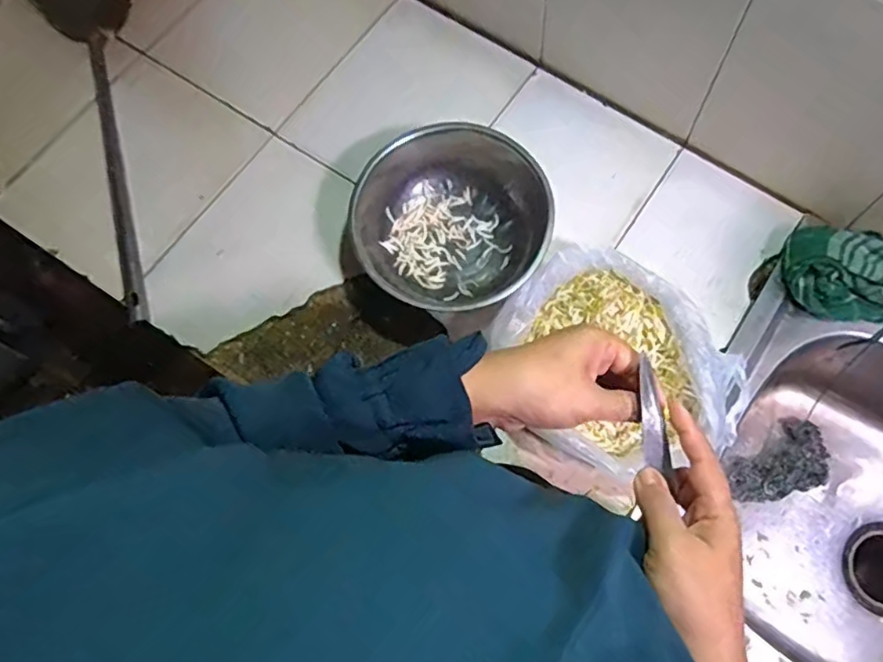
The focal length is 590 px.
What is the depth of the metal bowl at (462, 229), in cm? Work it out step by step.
Opposite edges: (346, 217), (554, 217)
Actual span ≈ 21.2 cm
Span in the image = 554 − 346 = 208 px
Depth = focal length × actual span ÷ span in the image = 590 × 21.2 ÷ 208 = 60.1 cm
